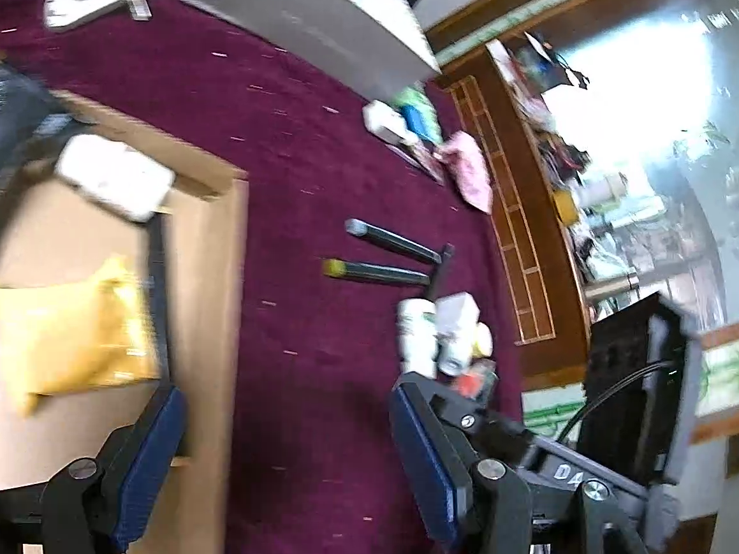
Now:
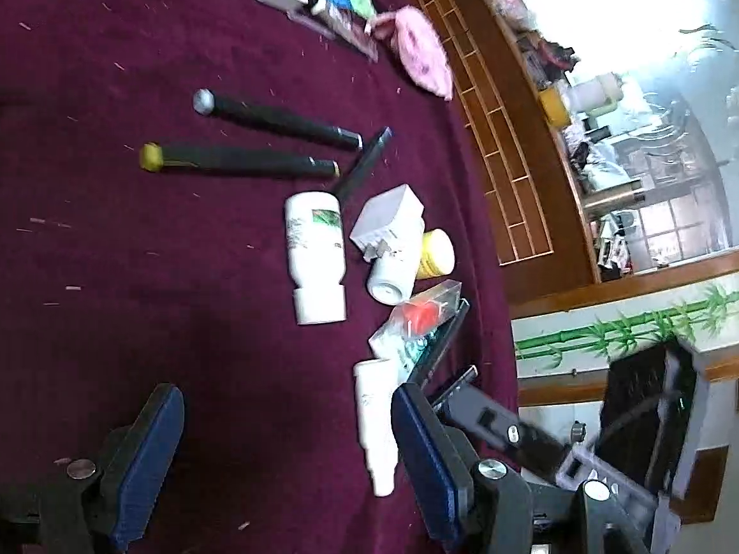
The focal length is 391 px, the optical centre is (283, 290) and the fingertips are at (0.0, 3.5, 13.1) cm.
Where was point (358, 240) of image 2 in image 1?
[437, 330]
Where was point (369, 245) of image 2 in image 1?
[442, 333]
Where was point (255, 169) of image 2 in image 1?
[385, 279]
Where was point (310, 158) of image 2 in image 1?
[414, 272]
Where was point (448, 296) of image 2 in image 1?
[486, 371]
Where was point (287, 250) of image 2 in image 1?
[398, 335]
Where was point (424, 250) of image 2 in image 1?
[474, 338]
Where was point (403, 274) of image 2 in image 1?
[462, 355]
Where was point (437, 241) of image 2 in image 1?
[481, 331]
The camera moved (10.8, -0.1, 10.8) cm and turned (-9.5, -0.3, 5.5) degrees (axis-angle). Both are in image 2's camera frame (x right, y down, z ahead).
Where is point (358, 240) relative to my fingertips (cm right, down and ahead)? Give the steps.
In image 1: (437, 330)
Lens distortion: too large to triangulate
Estimated depth ~ 28.5 cm
Right of the camera = (x - centre x) * depth / focal length = (358 - 283) * 28.5 / 391 = 5.5 cm
Down from the camera = (y - centre y) * depth / focal length = (240 - 290) * 28.5 / 391 = -3.6 cm
Offset = (right, down, depth) - fingertips = (5.5, -3.6, 28.5) - (0.0, 3.5, 13.1) = (5.5, -7.1, 15.4) cm
Would closing now pinch that exact spot? no
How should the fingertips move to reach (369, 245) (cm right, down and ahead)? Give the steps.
In image 1: (442, 333)
Lens distortion: too large to triangulate
Estimated depth ~ 27.8 cm
Right of the camera ~ 6.3 cm
Down from the camera ~ -3.3 cm
Offset = (right, down, depth) - fingertips = (6.3, -3.3, 27.8) - (0.0, 3.5, 13.1) = (6.3, -6.8, 14.7) cm
Would closing now pinch that exact spot? no
